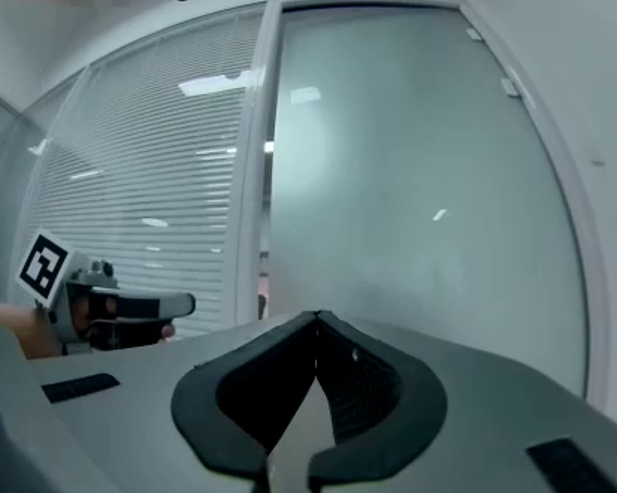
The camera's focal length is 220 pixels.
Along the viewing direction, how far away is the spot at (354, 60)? 25.2 inches
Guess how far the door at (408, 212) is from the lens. 21.0 inches
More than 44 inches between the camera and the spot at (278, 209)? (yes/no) No
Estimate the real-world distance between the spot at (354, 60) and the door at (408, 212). 23.8 inches
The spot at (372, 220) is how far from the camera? 21.5 inches
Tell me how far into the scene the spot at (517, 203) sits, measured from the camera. 18.7 inches
